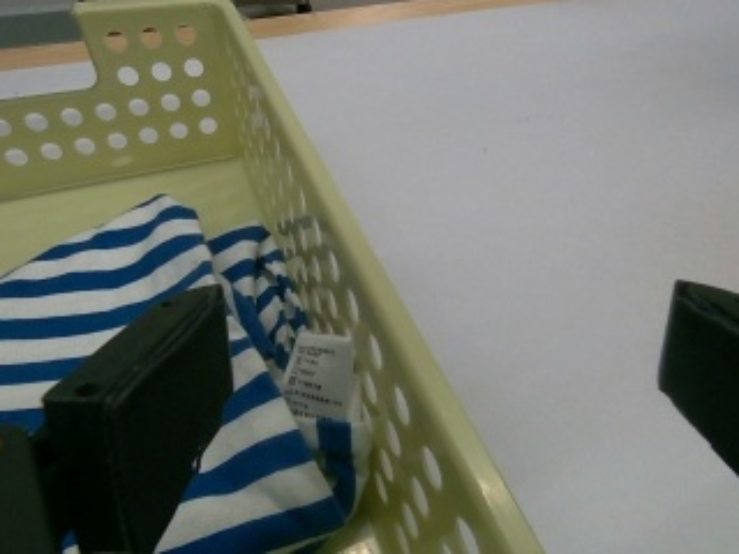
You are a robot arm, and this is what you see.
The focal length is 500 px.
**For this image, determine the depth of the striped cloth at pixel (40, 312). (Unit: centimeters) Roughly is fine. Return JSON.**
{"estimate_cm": 18}

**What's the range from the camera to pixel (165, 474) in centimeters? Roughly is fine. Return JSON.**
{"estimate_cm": 7}

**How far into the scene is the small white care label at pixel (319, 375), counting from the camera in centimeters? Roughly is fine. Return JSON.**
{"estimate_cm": 14}

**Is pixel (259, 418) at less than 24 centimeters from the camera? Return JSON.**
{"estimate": true}

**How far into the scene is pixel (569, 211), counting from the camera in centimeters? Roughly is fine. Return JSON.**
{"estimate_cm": 26}

